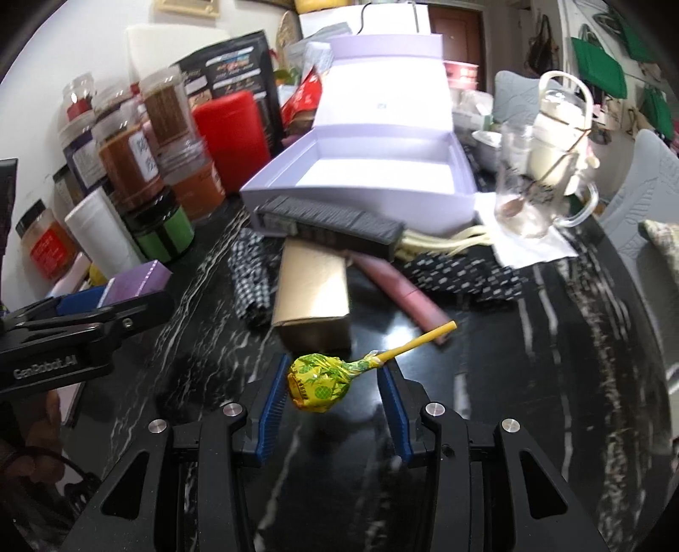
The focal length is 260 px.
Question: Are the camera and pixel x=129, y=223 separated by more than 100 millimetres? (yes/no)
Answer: yes

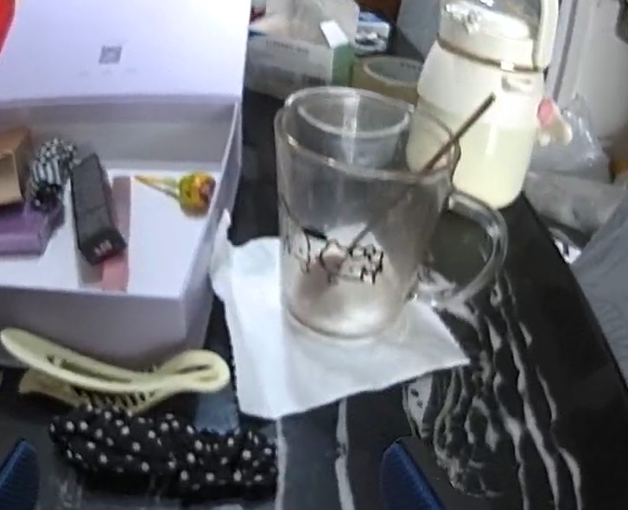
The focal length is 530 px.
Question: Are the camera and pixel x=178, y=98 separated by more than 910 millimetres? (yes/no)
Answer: no

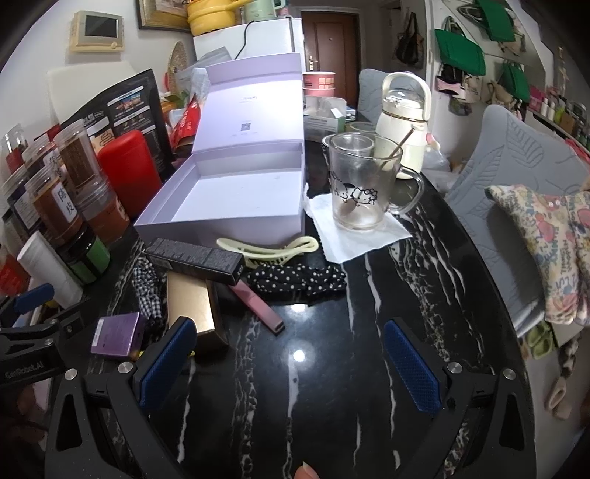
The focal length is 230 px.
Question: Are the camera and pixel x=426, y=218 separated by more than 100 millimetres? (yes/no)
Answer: yes

